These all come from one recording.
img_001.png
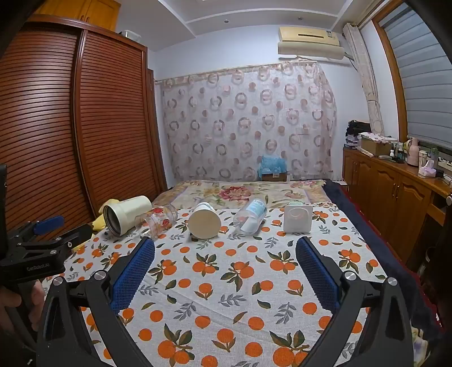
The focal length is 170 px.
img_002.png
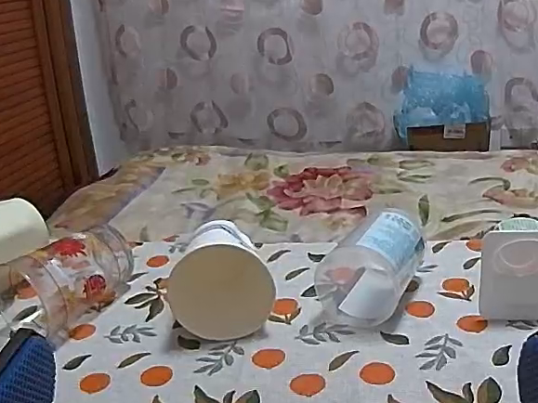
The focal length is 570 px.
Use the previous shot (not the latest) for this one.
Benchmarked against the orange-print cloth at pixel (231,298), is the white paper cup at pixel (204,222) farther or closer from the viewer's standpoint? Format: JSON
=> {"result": "farther"}
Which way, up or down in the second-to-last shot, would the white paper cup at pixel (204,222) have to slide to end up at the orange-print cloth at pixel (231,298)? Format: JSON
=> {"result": "down"}
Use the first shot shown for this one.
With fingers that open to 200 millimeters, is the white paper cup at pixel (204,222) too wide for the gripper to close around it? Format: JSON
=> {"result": false}
